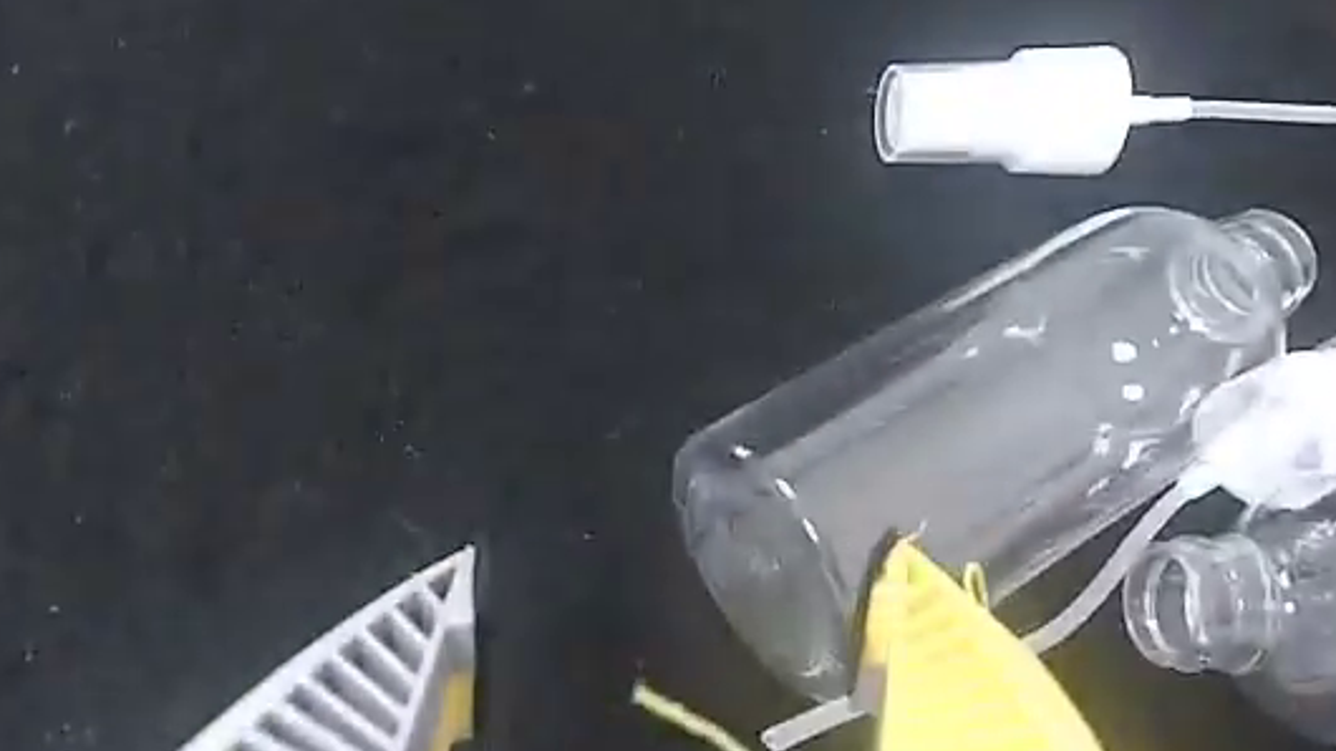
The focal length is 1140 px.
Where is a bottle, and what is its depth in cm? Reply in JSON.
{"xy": [994, 427], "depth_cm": 15.7}
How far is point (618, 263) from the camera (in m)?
0.200
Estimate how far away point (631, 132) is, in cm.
21.3
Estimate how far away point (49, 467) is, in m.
0.171
